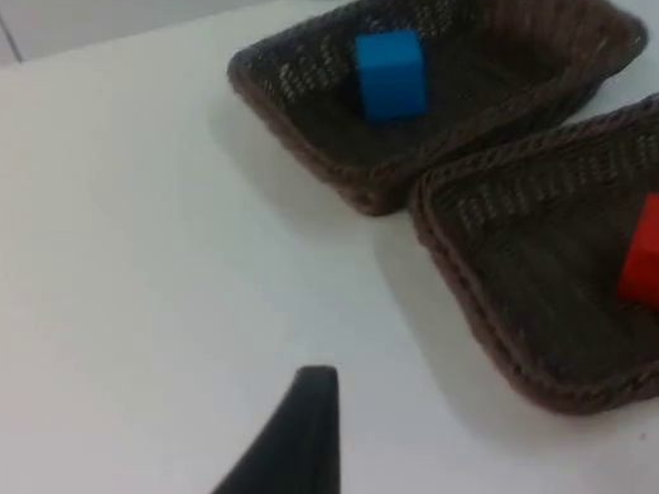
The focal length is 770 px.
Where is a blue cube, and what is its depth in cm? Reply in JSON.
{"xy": [389, 57], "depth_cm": 58.7}
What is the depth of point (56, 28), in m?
0.728
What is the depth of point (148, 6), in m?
0.746
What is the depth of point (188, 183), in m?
0.606
